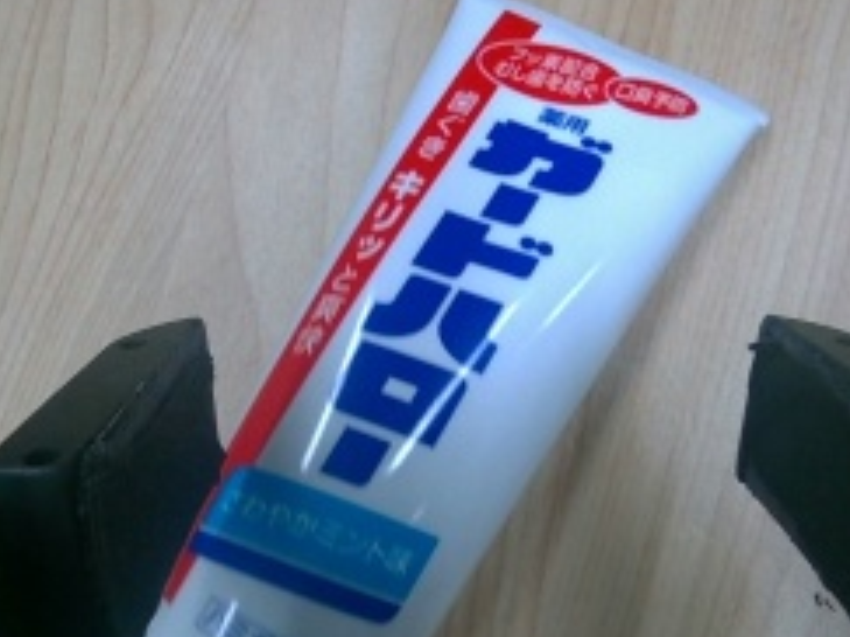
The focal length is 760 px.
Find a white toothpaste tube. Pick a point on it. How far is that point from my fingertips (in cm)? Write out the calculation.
Where the fingertips would meet: pixel (494, 388), depth ≈ 11.2 cm
White toothpaste tube: pixel (564, 152), depth ≈ 12.6 cm
Forward = object depth − fingertip depth = 12.6 − 11.2 = 1.4 cm
Right of the fingertips ≈ 1.3 cm
Down from the fingertips ≈ -3.9 cm
Total distance = √(forward² + right² + down²) = √(1.4² + 1.3² + (-3.9)²) = 4.3 cm
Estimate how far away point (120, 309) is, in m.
0.153
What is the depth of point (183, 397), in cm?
9.2
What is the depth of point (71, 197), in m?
0.159
